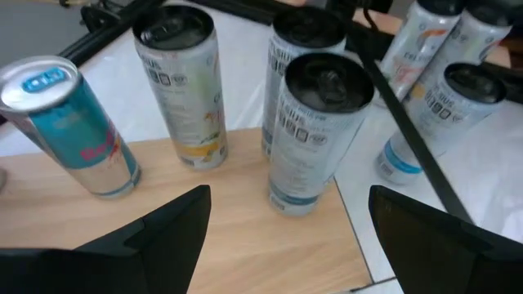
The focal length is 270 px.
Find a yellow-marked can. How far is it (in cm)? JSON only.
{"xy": [173, 31], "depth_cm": 18.1}
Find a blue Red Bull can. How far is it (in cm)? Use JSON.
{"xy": [50, 105], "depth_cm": 16.5}
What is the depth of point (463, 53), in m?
0.33
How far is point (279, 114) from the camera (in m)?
0.17
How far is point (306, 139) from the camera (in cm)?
16.2
